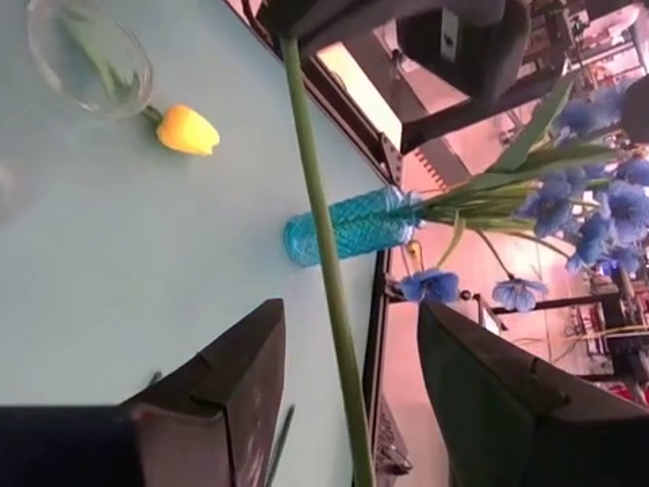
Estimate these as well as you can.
Estimate the real-world distance between the surface at 319,315 and the surface at 292,403. 3.7 inches
What's the camera depth reading for the surface at 189,52? 14.8 inches
Estimate the camera's range to the surface at 292,403. 15.4 inches
Estimate how far from the lens the surface at 525,406 is. 2.4 inches
